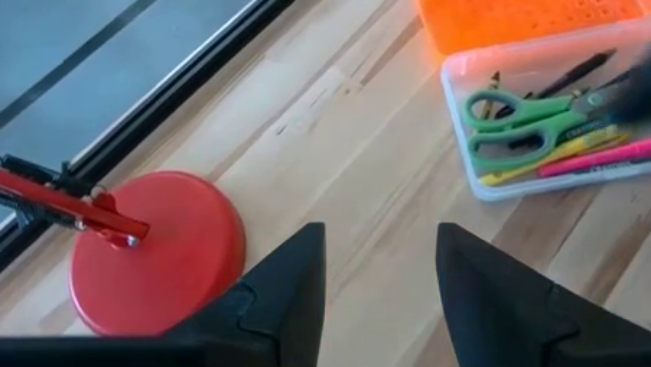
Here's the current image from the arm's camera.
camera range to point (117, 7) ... 1.93 m
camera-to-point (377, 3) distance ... 0.49 m
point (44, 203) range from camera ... 0.33 m
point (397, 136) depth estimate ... 0.42 m
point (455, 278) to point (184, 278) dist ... 0.32 m
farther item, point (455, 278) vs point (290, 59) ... point (290, 59)
